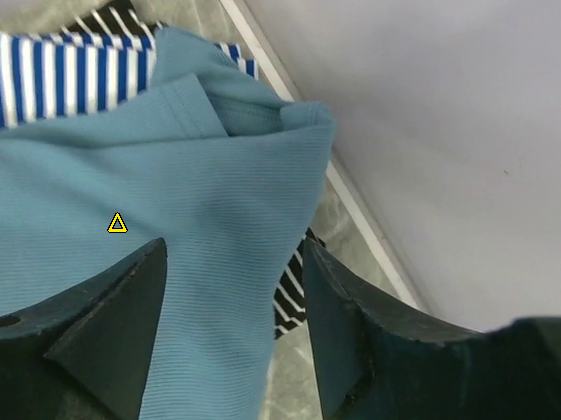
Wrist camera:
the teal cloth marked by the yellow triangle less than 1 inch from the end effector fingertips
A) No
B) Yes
A
